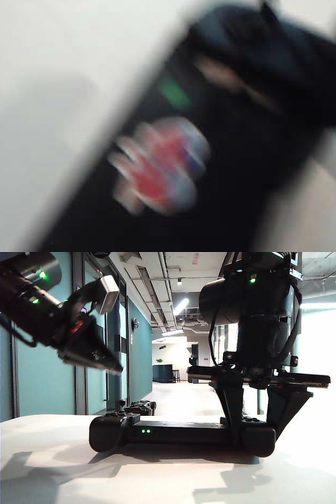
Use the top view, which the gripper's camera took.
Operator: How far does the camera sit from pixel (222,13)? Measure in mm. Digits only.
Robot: 257
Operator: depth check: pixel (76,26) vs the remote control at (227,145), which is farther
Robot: pixel (76,26)
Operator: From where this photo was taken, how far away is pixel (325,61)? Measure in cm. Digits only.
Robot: 25.1
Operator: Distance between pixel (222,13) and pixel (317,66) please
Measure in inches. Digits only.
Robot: 2.2
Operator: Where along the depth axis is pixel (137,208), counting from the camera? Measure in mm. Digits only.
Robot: 199
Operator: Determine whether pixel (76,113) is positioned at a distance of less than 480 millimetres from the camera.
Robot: Yep
